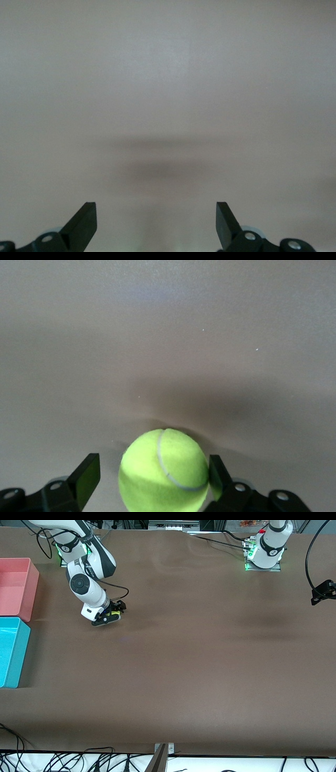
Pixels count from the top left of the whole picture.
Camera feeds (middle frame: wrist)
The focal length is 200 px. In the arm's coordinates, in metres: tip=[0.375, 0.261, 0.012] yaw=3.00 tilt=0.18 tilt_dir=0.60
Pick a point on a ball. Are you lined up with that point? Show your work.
Ball: pixel (164, 470)
Spot straight below the gripper: (155, 460)
Offset right in the image ≈ 0.012 m
Offset up in the image ≈ 0.017 m, ignoring height (the point only appears below the landing spot because of the viewpoint)
Image right, in the arm's axes = (cos(yaw), sin(yaw)) = (cos(3.00), sin(3.00)) = (-0.990, 0.141)
Image up, in the arm's axes = (-sin(yaw), cos(yaw)) = (-0.141, -0.990)
Move = offset right × image right + offset up × image up = 0.012 × (-0.990, 0.141) + 0.017 × (-0.141, -0.990) = (-0.014, -0.015) m
Goal = tip + move = (0.375, 0.261) + (-0.014, -0.015) = (0.361, 0.246) m
Distance to move = √((-0.014)² + (-0.015)²) = 0.021 m
Lined up (within 0.02 m)? 0.021 ≥ 0.02, so no
